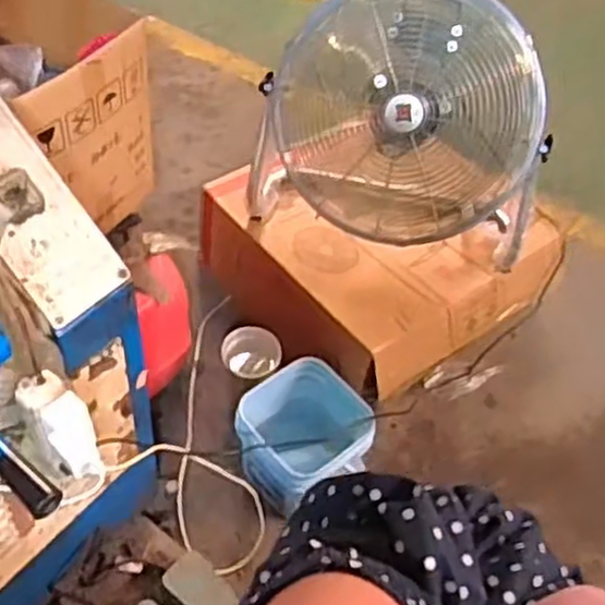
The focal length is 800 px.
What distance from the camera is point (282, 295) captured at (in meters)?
1.68

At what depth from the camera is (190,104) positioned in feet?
7.87

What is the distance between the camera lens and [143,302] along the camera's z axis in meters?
1.50

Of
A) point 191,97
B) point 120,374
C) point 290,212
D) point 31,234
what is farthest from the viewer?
point 191,97

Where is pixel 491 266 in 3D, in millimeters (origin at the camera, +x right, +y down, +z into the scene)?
(398, -77, 1698)

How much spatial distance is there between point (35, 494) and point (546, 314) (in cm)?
145.0

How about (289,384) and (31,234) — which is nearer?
(31,234)

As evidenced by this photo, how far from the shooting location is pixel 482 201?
5.629 feet

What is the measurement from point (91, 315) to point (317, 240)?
770 mm

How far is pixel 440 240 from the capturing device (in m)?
1.74

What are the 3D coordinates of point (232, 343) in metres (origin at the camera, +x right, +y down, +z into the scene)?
(-0.139, 0.082, 1.588)

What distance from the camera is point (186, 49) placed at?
261.4 cm

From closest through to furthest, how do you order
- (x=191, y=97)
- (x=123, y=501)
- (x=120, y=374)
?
(x=120, y=374), (x=123, y=501), (x=191, y=97)

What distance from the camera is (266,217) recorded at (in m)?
1.74

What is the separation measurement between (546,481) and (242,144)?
3.848ft

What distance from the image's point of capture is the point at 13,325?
913 millimetres

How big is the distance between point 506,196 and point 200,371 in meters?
0.74

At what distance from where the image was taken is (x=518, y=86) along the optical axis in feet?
4.81

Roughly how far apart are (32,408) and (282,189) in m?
0.94

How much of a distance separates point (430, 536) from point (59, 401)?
0.71 metres

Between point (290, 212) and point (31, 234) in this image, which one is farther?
point (290, 212)

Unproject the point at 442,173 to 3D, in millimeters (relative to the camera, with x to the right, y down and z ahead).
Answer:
(295, -273, 1688)

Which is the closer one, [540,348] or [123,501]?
[123,501]
